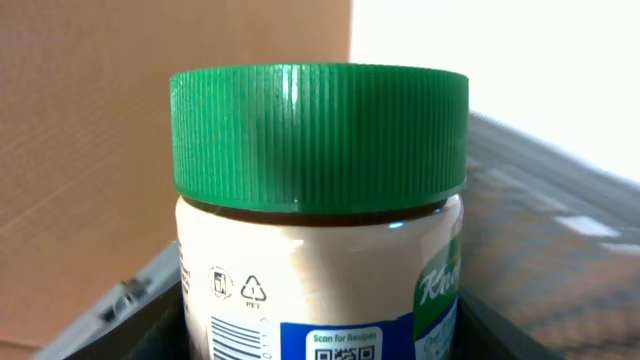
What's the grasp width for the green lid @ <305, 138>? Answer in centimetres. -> 2.6
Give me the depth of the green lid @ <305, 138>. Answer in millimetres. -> 57
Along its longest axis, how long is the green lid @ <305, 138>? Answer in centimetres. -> 6.3
